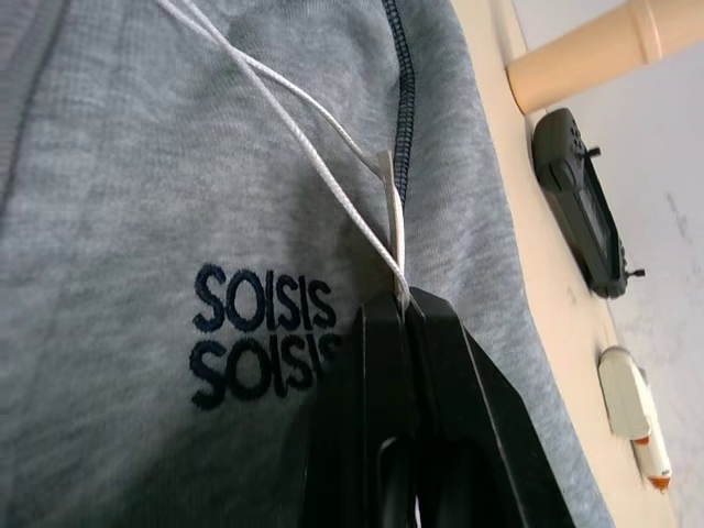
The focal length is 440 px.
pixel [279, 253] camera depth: 0.095 m
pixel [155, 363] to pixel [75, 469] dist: 0.018 m
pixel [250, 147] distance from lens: 0.097 m
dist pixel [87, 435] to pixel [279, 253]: 0.048 m
